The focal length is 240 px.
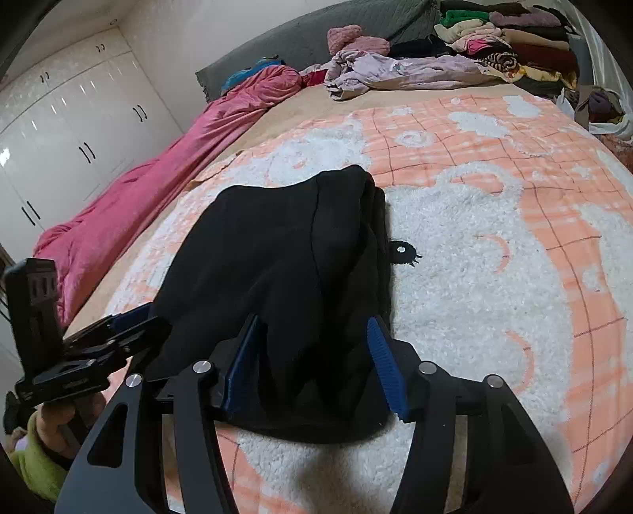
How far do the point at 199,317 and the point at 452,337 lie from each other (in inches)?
6.47

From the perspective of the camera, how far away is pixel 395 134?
34.3 centimetres

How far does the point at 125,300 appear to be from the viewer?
0.349m

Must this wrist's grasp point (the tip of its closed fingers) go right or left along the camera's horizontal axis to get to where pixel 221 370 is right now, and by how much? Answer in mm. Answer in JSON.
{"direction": "left", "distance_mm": 34}

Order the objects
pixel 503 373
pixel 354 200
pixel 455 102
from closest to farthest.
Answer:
pixel 503 373
pixel 354 200
pixel 455 102

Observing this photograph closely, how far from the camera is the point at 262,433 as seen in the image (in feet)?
0.427

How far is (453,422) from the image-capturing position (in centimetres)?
4.7

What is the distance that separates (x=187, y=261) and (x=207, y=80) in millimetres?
2433

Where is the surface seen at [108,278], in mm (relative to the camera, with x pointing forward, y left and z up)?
(507, 592, -55)

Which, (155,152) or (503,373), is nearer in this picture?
(503,373)

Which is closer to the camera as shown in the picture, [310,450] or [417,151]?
[310,450]

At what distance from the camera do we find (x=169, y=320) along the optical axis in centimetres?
15.9

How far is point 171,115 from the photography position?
2188 millimetres

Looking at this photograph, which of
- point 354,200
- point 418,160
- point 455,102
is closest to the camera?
point 354,200

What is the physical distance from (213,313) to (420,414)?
0.132m

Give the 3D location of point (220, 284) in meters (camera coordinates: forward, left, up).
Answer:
(0.158, 0.065, -0.017)

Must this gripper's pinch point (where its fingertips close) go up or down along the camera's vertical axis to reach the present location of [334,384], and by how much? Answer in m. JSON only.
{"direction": "down", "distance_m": 0.029}

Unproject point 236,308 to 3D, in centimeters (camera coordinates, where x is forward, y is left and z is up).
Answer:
(14.1, 4.8, -3.0)

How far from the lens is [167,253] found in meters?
0.379

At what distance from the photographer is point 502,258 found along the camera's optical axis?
0.142m

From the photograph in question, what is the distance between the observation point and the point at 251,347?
9.8 cm

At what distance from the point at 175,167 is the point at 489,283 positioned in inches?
35.09

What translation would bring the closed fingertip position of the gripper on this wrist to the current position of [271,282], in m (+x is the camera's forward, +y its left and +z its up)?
(0.011, 0.027, 0.023)

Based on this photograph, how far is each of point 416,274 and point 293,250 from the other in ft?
0.308

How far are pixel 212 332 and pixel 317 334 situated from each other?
0.070 metres

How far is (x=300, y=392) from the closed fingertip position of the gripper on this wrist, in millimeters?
37

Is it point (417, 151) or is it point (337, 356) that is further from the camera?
point (417, 151)
